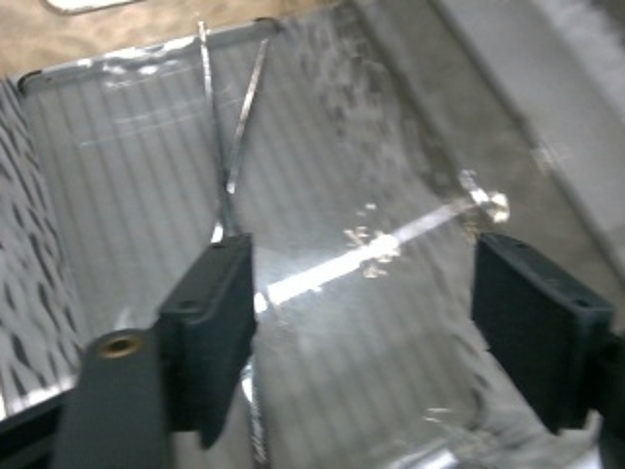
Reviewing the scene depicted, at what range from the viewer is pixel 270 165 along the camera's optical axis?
0.226 meters

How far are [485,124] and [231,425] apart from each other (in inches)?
6.50

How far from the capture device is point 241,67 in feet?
0.814

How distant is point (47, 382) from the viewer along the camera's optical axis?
0.443ft

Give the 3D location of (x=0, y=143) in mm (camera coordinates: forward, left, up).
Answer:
(176, 126, 37)

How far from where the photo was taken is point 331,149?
23.2cm

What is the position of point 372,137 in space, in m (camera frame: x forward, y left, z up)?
(0.232, -0.033, 0.053)

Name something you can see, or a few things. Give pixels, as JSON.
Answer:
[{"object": "clear bin", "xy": [329, 196]}]

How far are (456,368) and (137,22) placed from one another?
24.6 centimetres

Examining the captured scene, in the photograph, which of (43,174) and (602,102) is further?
(602,102)

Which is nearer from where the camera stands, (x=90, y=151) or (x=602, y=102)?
(x=90, y=151)

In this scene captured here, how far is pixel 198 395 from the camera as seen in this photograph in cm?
7.0

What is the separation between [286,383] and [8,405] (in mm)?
102

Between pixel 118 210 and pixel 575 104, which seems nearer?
pixel 118 210

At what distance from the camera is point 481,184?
0.192 meters

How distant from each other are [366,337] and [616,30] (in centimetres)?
24.4

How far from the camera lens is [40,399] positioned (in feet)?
0.412

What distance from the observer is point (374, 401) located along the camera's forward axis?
0.185m
